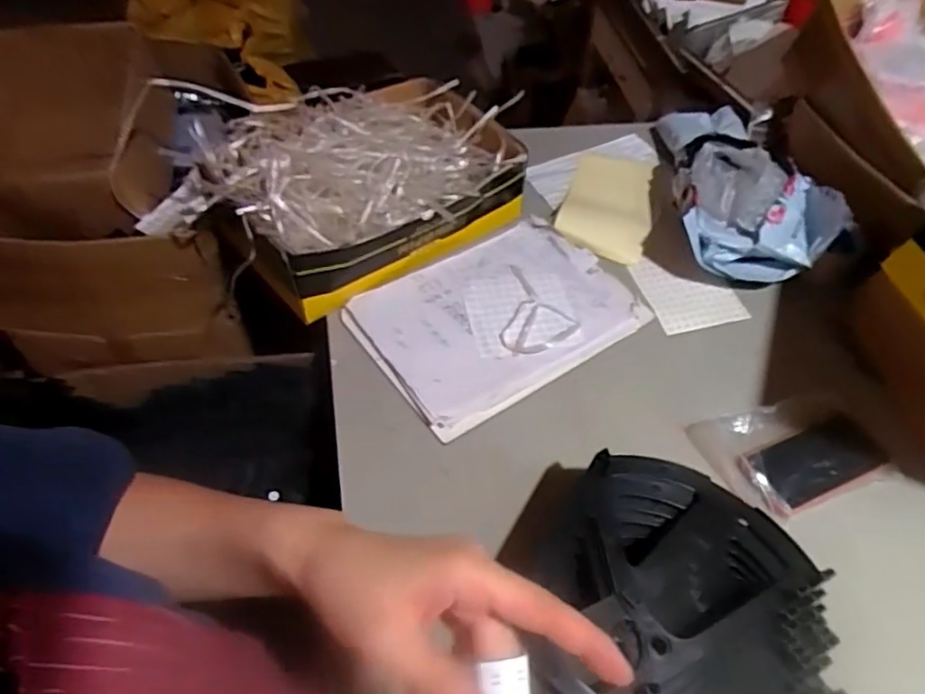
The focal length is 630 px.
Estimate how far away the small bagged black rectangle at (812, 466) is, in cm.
66.1
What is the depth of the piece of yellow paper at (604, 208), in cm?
89.9
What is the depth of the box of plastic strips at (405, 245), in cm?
78.4
